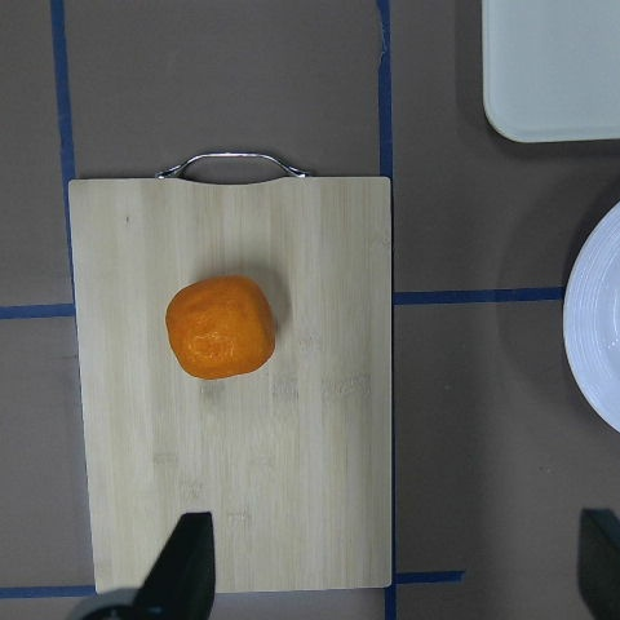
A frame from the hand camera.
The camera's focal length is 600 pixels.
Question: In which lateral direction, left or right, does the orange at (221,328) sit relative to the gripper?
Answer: Pretty sure it's left.

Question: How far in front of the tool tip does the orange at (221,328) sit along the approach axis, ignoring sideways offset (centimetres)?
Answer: Around 24.8 cm forward.

